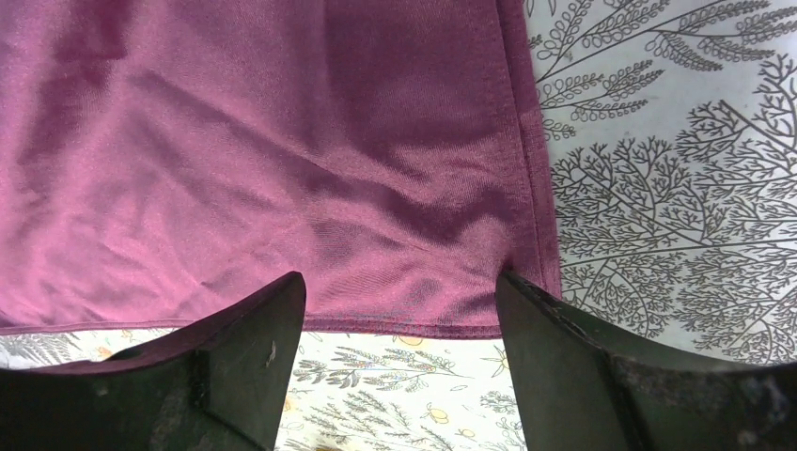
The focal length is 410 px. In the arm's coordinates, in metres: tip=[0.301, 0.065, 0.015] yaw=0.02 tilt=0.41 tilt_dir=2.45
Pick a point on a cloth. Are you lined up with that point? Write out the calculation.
Cloth: pixel (247, 140)
Going straight down, the gripper lands at: (411, 258)
Offset right in the picture ~ -0.064 m
Offset up in the picture ~ 0.042 m
Picture right, in the arm's axes = (cos(yaw), sin(yaw)) = (cos(0.02), sin(0.02)) = (1.000, 0.020)
Picture up, in the arm's axes = (-sin(yaw), cos(yaw)) = (-0.020, 1.000)
Move = offset right * picture right + offset up * picture up = -0.064 * (1.000, 0.020) + 0.042 * (-0.020, 1.000) = (-0.065, 0.041) m
Goal = tip + move = (0.301, 0.065) + (-0.065, 0.041) = (0.236, 0.106) m
Distance to move = sqrt((-0.065)**2 + 0.041**2) = 0.077 m
Lined up (within 0.02 m)? 0.077 >= 0.02, so no
